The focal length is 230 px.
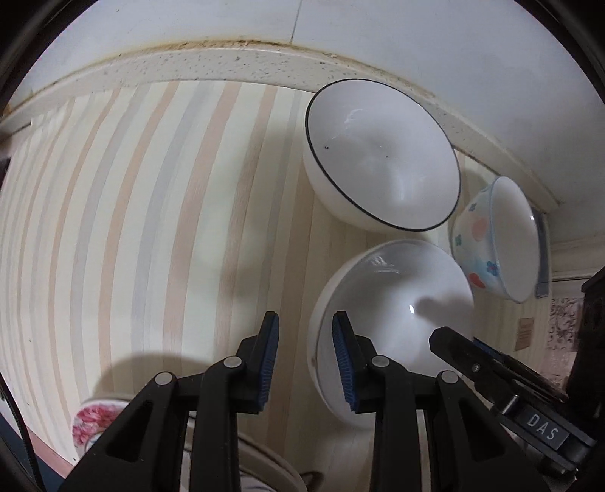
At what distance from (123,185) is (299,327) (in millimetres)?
189

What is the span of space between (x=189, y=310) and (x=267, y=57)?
0.751ft

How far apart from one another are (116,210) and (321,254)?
0.575 feet

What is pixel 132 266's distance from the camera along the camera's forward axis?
144 millimetres

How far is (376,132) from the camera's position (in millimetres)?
177

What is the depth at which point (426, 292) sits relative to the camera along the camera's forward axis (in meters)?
0.15

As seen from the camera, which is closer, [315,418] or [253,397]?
[253,397]

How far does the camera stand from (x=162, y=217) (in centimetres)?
15.3

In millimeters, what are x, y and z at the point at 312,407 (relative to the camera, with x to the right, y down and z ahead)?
(8, 122, 159)

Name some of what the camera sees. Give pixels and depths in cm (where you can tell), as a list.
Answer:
- black-rimmed white bowl [382, 159]: 19.3 cm
- blue-rimmed flowered bowl [495, 235]
- plain white bowl [393, 314]: 14.8 cm
- speckled backsplash ledge [235, 68]: 16.8 cm

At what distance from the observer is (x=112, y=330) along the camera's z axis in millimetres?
133

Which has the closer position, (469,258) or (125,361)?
(125,361)

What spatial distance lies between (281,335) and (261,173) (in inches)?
4.86

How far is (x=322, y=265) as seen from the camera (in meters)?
0.17

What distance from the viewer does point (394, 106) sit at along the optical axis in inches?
5.94

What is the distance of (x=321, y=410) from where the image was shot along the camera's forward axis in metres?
0.16

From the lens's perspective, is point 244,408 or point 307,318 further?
point 307,318

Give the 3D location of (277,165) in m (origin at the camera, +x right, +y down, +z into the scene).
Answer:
(-0.021, -0.071, 0.175)
